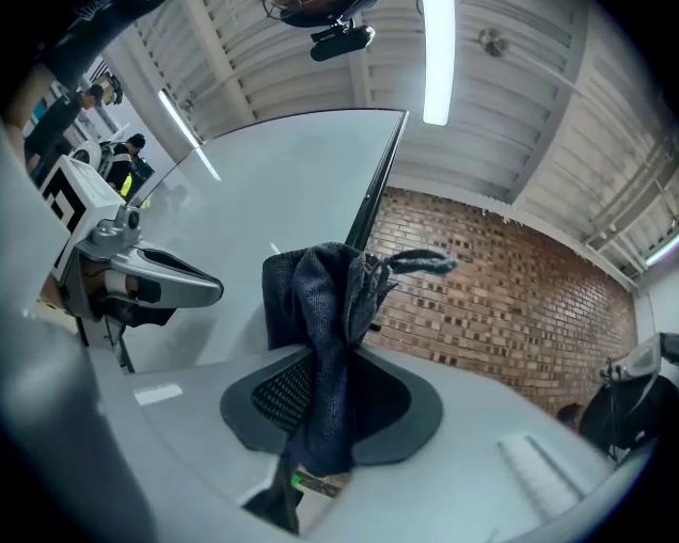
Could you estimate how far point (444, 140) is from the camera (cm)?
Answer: 105.9
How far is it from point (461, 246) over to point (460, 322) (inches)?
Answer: 21.6
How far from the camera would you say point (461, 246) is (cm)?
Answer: 101.5
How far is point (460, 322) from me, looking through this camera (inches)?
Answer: 32.4
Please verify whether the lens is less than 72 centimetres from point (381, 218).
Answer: No.
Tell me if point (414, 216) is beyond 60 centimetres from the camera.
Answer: Yes.
